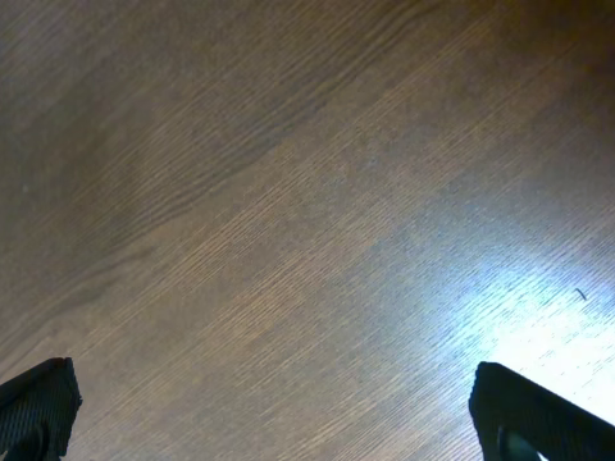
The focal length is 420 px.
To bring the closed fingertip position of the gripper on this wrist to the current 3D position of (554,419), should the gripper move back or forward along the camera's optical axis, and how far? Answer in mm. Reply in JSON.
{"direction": "back", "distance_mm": 22}

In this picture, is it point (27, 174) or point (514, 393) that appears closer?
point (514, 393)

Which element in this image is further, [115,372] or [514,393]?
[115,372]

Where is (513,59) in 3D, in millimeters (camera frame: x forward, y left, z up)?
(303, -144, 120)

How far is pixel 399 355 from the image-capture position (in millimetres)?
307

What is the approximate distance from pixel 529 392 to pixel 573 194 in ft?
0.91

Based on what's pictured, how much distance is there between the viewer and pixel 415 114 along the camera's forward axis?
0.30m

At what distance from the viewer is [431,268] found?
30.6 centimetres

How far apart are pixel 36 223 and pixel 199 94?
0.515ft

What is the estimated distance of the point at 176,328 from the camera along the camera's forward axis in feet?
0.99

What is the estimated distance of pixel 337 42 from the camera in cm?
29.9

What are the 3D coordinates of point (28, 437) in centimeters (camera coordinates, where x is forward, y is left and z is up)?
(7.4, 5.3, -4.0)

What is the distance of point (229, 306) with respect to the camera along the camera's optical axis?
0.30 meters

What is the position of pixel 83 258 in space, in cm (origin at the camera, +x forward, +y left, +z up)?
(29.8, 16.8, -2.1)

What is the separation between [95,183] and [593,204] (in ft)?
1.18

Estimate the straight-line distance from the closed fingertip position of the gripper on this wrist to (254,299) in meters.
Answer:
0.21

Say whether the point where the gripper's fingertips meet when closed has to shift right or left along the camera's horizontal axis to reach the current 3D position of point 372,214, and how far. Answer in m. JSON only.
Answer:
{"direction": "right", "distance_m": 0.054}

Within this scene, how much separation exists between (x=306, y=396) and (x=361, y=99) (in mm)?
219

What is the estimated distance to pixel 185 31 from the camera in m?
0.30

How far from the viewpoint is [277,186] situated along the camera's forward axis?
0.30m

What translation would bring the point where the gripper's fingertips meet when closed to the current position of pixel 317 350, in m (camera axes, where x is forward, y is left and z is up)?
(0.210, -0.015, -0.053)

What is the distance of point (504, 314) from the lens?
1.012 ft

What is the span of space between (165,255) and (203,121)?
0.336 feet

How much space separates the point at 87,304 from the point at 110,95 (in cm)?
15.7

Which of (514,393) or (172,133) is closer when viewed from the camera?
(514,393)
